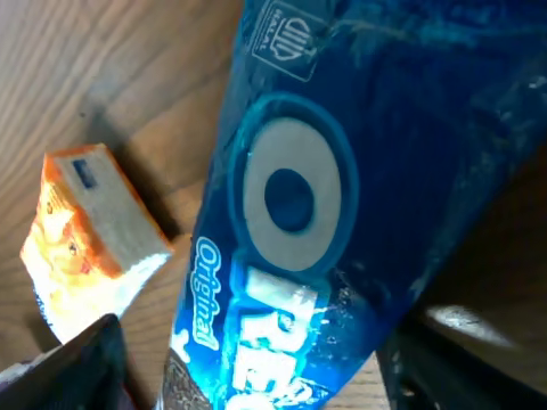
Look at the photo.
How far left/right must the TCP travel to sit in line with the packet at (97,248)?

Around 4.6 centimetres to the left.

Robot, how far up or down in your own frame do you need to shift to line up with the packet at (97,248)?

Around 0.8 centimetres up, I think.

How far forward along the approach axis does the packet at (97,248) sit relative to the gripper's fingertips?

Around 3.0 centimetres to go.

